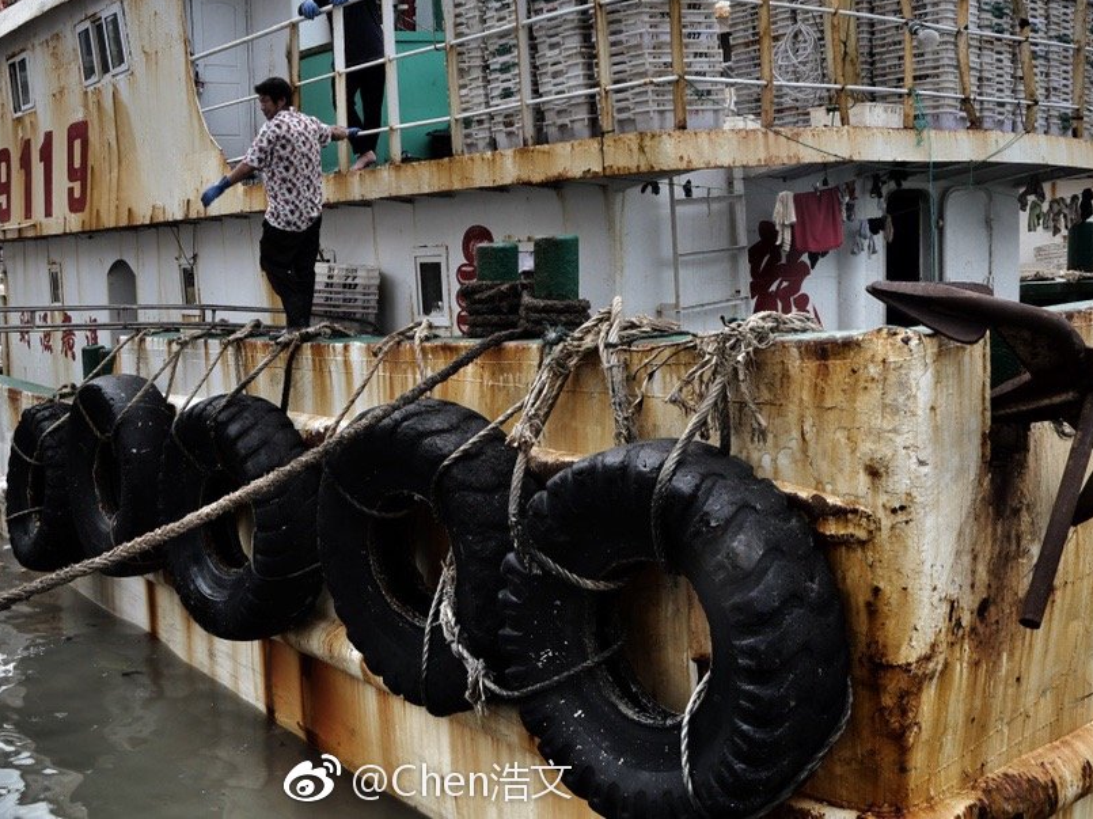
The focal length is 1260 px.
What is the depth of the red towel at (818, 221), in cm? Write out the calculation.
Endpoints: (819, 189), (819, 255)
Real span ≈ 33.5 cm
Apparent span = 255 − 189 = 66 px
Distance = focal length × real span ÷ apparent span = 1260 × 33.5 ÷ 66 = 639.5 cm
